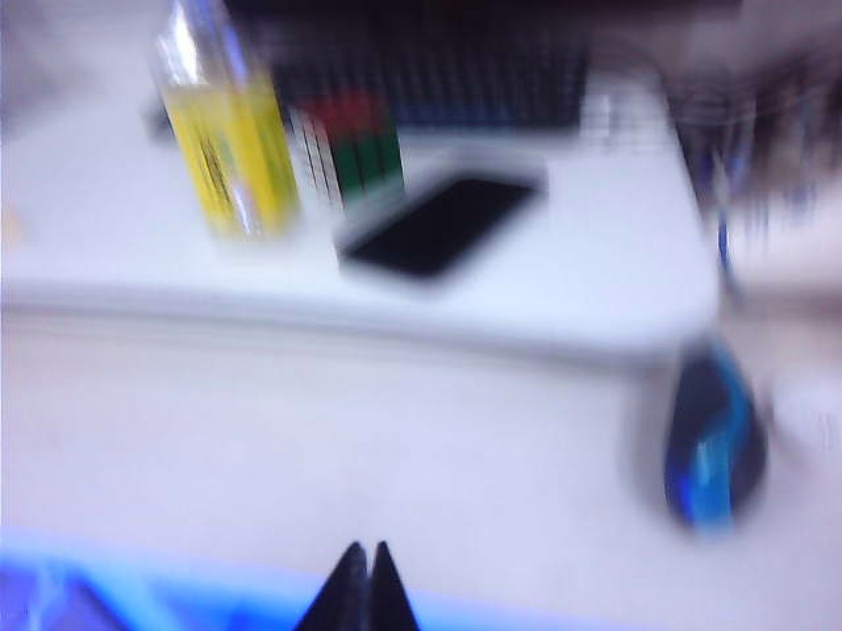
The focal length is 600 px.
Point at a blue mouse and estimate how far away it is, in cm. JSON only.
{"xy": [713, 441], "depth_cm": 24.5}
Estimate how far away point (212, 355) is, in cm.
40.0
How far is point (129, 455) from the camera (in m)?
0.336
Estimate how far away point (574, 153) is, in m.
0.473
